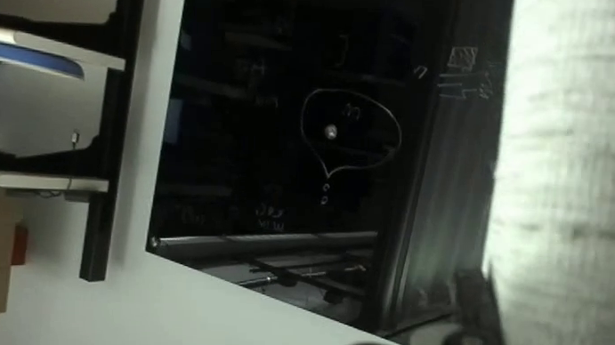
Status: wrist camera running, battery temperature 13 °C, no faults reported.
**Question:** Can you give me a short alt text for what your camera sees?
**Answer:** A tilted view of a glossy black board with faint white drawings, next to wall shelves.

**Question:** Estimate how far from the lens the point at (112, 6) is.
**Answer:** Approx. 181 cm.

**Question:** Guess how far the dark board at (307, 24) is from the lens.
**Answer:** Approx. 161 cm.

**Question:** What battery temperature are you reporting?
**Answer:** My battery temperature is 13 °C.

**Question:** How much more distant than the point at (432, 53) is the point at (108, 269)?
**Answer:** Approx. 46 cm.

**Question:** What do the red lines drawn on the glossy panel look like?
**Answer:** The lines are white, not red; one forms a rounded balloon-like outline.

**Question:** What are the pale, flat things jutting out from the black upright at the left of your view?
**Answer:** They are shelves mounted on a black support.

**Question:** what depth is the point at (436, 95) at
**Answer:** Approx. 143 cm.

